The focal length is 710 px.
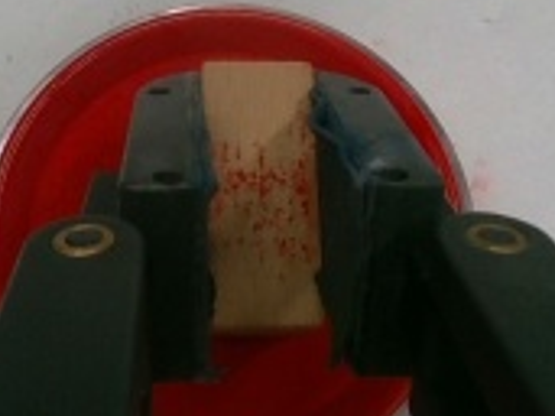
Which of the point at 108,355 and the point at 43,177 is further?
the point at 43,177

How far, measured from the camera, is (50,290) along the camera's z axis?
0.226 ft

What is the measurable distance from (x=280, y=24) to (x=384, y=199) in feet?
0.143

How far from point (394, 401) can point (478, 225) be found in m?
0.036

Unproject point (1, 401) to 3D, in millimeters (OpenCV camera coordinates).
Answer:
(-22, 16, 56)

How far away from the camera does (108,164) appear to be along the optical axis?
0.115 m

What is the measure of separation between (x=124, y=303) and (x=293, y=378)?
0.045m

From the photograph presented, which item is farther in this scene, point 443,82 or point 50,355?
point 443,82

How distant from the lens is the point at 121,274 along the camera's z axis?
0.236 feet

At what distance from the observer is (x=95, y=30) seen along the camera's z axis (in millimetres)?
132

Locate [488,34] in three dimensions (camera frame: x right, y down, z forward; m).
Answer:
(0.040, -0.033, 0.137)

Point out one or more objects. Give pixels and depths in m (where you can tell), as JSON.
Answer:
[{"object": "red paint dish", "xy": [66, 141], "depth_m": 0.115}, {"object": "raw matt wooden block", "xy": [264, 196]}]

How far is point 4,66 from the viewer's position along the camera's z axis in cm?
12.9

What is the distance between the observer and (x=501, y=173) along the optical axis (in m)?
0.130

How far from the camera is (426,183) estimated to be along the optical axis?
0.083 meters

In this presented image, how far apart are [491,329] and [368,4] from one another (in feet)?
0.281

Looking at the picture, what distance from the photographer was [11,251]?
10.9 cm

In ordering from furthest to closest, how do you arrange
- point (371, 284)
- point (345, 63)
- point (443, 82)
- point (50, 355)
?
point (443, 82) > point (345, 63) > point (371, 284) > point (50, 355)
